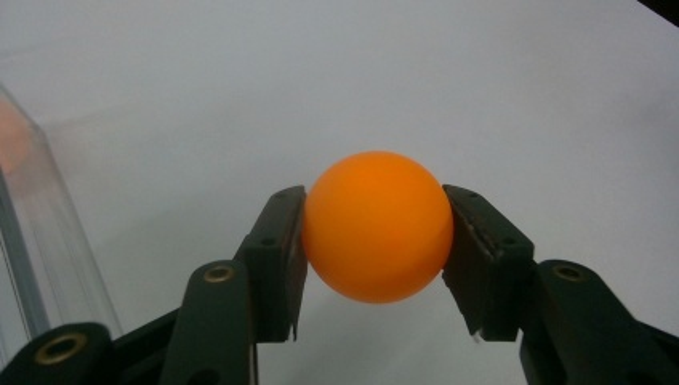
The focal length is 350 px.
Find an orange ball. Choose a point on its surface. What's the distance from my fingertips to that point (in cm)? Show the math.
Where the fingertips would meet: at (369, 215), depth ≈ 11.4 cm
Orange ball: at (378, 212), depth ≈ 7.0 cm
Ahead = object depth - fingertip depth = 7.0 - 11.4 = -4.4 cm
Right of the fingertips ≈ -0.2 cm
Down from the fingertips ≈ -0.3 cm
Distance = sqrt(ahead^2 + right^2 + down^2) = sqrt((-4.4)^2 + (-0.2)^2 + (-0.3)^2) = 4.4 cm
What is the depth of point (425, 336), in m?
0.169
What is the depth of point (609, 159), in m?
0.260
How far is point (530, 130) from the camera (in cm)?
25.9
